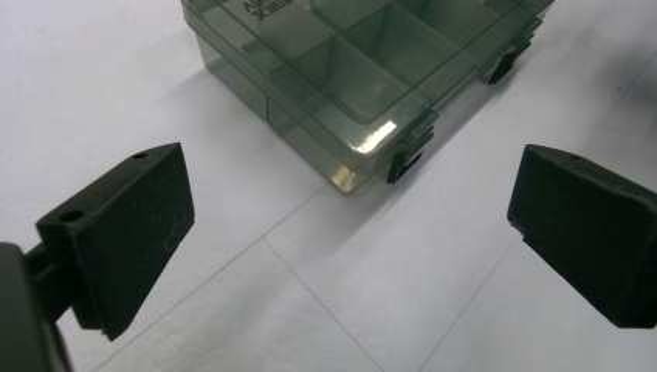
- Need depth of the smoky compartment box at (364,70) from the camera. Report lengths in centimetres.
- 16.8 cm
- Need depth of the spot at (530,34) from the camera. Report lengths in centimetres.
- 21.3 cm
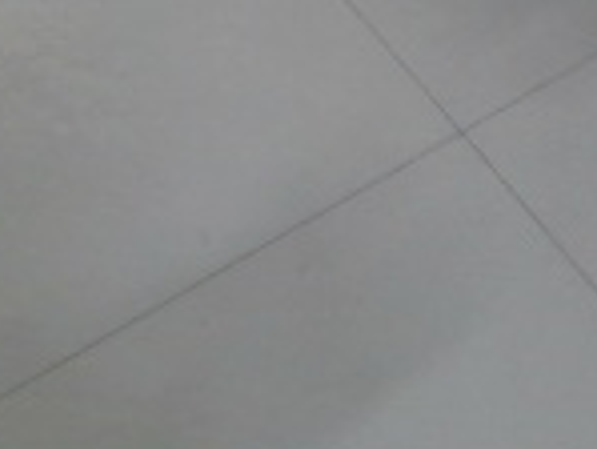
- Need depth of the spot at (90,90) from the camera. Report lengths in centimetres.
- 18.9 cm
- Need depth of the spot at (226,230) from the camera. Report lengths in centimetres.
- 18.1 cm
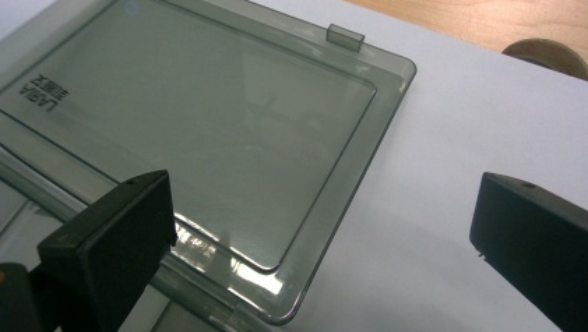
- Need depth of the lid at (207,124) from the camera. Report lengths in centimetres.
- 16.3 cm
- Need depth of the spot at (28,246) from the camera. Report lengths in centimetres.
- 14.9 cm
